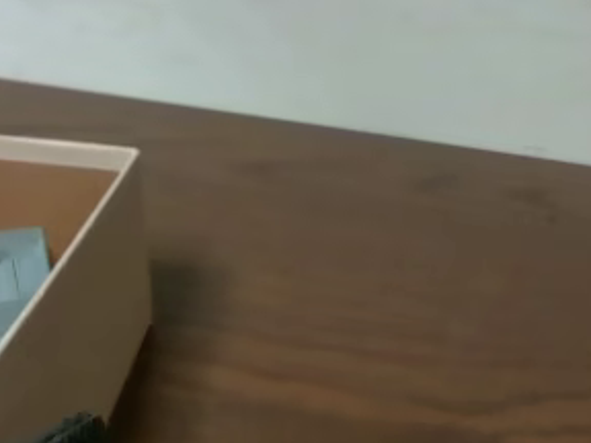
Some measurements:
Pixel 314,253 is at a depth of 44 cm.
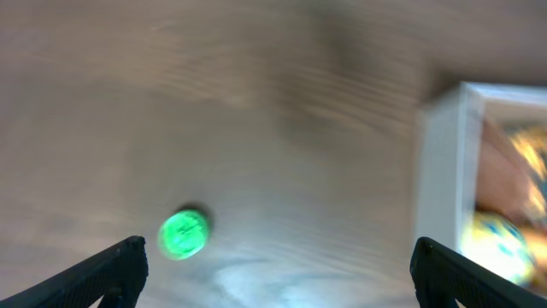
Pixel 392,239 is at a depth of 34 cm.
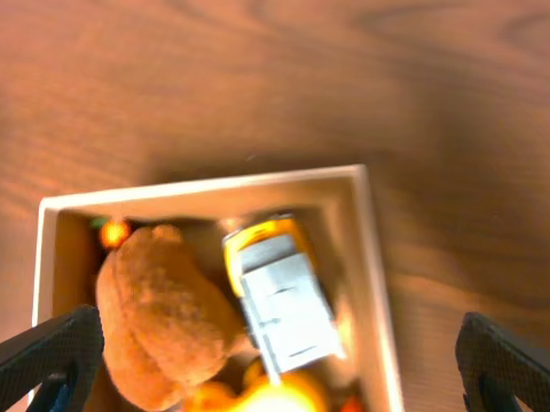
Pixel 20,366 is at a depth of 7 cm.
